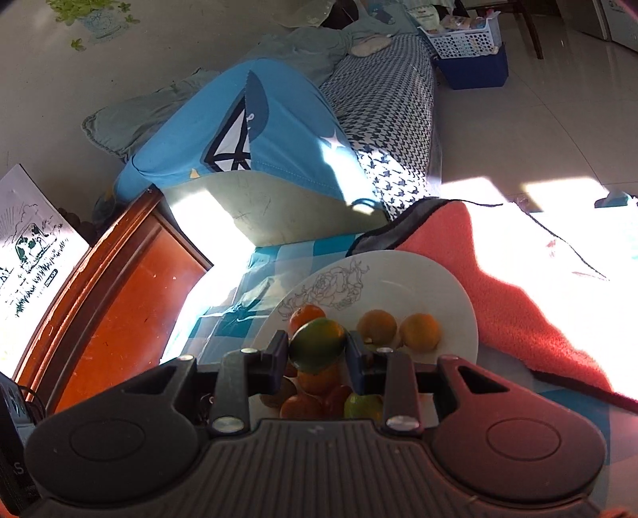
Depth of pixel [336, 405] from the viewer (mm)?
Approx. 187mm
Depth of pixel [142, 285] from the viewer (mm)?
Approx. 393mm
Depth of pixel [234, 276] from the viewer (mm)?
Approx. 426mm
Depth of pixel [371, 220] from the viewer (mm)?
Approx. 350mm
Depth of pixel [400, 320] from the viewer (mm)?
Approx. 222mm
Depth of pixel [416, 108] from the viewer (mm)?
Approx. 660mm
